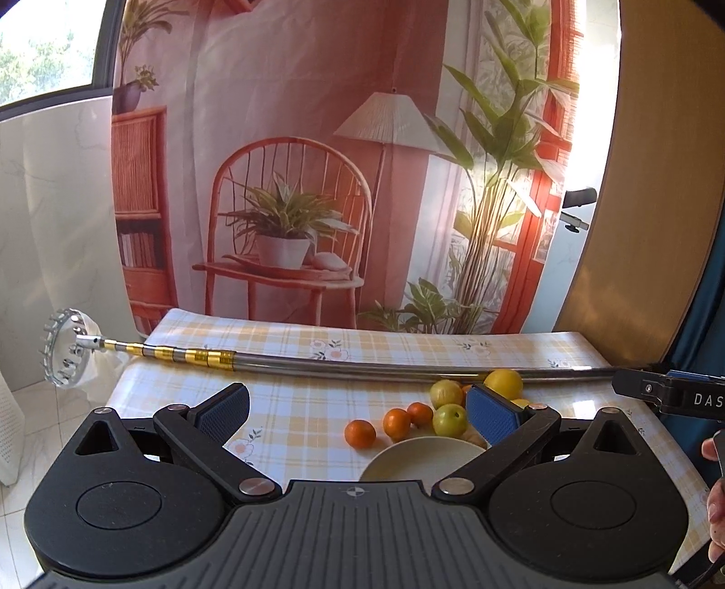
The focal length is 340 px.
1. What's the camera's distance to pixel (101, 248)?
Approximately 93.3 cm.
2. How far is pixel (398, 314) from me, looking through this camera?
Approximately 94.2 cm.
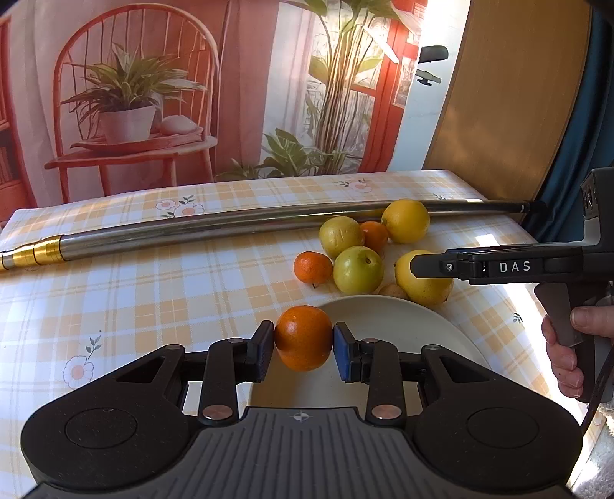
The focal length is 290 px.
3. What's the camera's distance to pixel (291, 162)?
Approximately 73.0 cm.
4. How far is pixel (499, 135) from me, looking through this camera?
Approximately 51.8 cm.
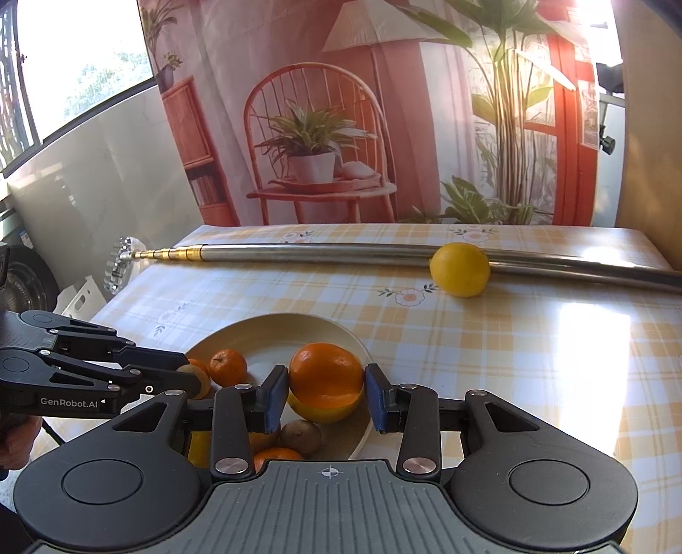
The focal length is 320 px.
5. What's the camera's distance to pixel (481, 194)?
Approximately 64.9 cm.
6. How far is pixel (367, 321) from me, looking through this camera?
Approximately 31.7 cm.
